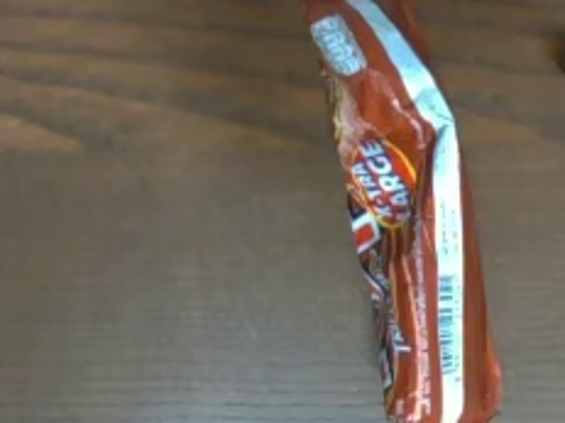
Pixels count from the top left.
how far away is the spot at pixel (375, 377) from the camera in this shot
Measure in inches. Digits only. 11.0
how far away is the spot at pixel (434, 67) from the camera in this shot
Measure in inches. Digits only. 11.0
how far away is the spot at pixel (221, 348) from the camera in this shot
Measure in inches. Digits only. 11.1
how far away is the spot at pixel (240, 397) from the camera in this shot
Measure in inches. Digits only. 11.1
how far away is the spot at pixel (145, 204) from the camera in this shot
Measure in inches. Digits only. 11.2
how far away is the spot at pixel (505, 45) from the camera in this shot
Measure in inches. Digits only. 11.0
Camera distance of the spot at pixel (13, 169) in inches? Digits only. 11.3
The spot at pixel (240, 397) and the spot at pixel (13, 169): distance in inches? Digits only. 4.3
